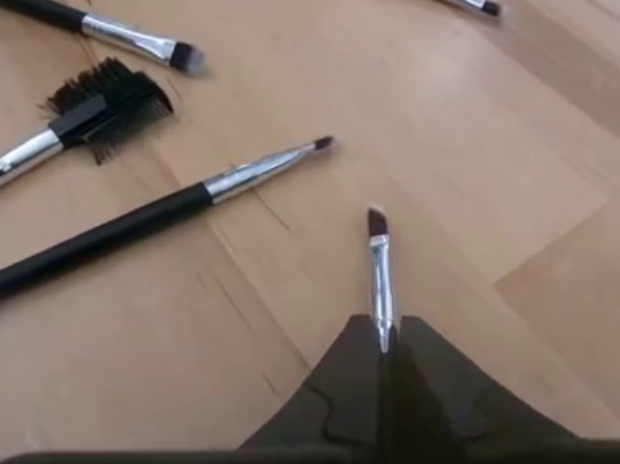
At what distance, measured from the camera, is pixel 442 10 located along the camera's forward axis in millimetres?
171

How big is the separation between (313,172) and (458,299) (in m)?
0.047

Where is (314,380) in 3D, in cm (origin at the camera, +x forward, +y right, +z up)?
(7.5, 0.1, -2.2)

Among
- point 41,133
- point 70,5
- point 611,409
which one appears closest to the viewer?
point 611,409

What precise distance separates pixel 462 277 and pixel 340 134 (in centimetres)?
4.9

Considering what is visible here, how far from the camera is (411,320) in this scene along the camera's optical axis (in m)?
0.102

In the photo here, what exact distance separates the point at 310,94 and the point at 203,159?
1.41 inches

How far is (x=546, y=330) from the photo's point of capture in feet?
0.361

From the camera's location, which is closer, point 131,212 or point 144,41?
point 131,212

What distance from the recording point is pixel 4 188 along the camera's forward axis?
0.126 m

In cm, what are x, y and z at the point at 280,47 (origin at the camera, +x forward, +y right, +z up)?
(15.7, -0.8, 5.4)

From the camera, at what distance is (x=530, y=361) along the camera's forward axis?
0.349 ft

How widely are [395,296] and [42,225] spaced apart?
81mm

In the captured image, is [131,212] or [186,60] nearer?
[131,212]

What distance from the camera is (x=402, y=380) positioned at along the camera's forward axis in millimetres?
85

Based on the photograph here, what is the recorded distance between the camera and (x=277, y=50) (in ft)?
0.512

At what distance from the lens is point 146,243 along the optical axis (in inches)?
4.69
